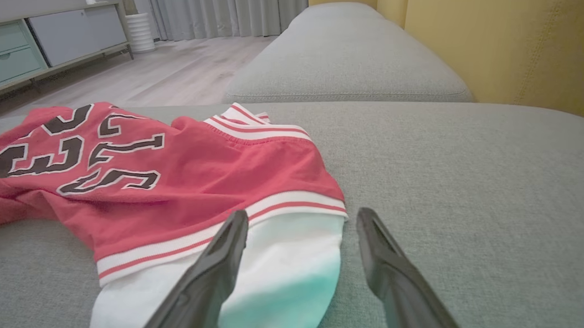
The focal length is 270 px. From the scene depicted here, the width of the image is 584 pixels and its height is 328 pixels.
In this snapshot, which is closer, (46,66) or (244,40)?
(46,66)

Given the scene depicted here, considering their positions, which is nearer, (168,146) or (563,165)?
(168,146)

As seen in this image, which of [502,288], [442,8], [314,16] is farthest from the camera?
[314,16]

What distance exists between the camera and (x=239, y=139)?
240mm

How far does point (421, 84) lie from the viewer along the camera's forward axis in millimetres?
571

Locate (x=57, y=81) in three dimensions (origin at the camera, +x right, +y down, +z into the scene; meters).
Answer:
(-1.981, -0.697, 2.365)

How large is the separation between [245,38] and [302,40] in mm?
3014

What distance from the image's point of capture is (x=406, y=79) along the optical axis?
583 mm

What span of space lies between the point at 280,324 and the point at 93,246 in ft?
0.431

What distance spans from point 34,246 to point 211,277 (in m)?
0.206

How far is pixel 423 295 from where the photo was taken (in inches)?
2.53

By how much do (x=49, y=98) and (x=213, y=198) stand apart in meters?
2.439

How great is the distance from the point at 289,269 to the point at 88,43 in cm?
296.9

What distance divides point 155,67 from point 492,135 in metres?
2.756

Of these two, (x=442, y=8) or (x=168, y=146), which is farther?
(x=442, y=8)

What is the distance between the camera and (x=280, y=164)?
0.215 meters

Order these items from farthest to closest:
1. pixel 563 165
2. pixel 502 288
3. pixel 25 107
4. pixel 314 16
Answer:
pixel 25 107 > pixel 314 16 > pixel 563 165 > pixel 502 288

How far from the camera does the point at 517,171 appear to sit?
234mm

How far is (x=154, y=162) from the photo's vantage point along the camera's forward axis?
214 millimetres

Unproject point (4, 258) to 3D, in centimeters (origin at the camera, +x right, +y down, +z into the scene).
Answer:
(-21.0, 6.8, 18.7)

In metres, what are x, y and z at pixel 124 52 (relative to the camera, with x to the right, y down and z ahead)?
(-1.816, -1.202, 3.099)

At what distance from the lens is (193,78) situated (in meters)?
2.107

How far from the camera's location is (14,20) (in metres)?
1.784
